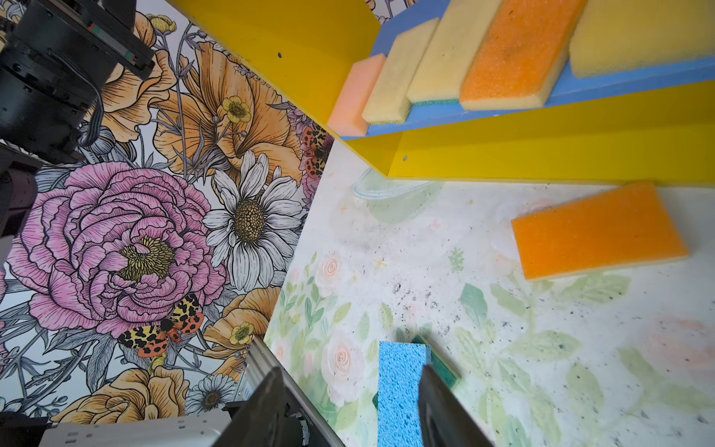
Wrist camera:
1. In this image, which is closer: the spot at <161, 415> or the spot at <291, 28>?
Pretty sure it's the spot at <291, 28>.
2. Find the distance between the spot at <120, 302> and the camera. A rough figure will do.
I'd estimate 519 mm.
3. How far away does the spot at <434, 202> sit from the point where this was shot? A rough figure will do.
414 mm.
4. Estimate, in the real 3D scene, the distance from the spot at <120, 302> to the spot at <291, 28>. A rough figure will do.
approx 586 mm
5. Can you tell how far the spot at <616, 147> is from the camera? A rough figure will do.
Maybe 261 mm.
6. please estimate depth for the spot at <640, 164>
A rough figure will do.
Approximately 245 mm.
